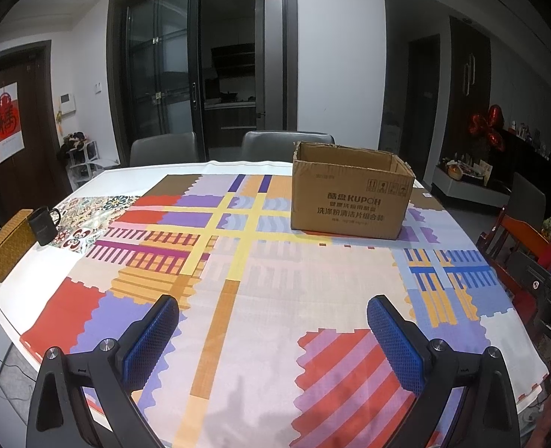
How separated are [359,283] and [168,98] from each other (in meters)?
1.883

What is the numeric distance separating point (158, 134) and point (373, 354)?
80.83 inches

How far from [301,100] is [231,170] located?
0.919 m

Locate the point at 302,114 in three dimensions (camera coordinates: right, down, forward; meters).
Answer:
(0.180, -0.739, 1.417)

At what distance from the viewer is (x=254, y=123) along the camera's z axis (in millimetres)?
3262

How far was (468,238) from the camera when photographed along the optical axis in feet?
1.458

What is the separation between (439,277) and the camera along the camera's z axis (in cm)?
35.0

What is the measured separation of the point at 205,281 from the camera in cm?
35.8

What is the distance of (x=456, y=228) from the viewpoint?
48.6 centimetres

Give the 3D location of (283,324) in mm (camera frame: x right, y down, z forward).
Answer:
(12, 138, 293)

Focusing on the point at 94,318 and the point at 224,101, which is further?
the point at 224,101

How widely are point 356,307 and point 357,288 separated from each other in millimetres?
41

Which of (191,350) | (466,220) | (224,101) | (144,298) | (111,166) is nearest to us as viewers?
(191,350)

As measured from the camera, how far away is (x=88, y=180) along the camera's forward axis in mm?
1559

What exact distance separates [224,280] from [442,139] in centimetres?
280.2

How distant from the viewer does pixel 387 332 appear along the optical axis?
82 millimetres

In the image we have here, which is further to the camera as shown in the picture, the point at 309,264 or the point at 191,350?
the point at 309,264

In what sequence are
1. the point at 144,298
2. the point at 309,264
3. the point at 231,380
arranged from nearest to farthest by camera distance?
1. the point at 231,380
2. the point at 144,298
3. the point at 309,264

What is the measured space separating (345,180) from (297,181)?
8.8 cm

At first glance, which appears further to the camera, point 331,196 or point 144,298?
point 331,196

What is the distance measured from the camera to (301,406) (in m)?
0.196

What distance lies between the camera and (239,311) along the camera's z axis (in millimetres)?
310

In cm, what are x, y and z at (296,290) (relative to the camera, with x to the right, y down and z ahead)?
(3.3, 10.4, 34.6)
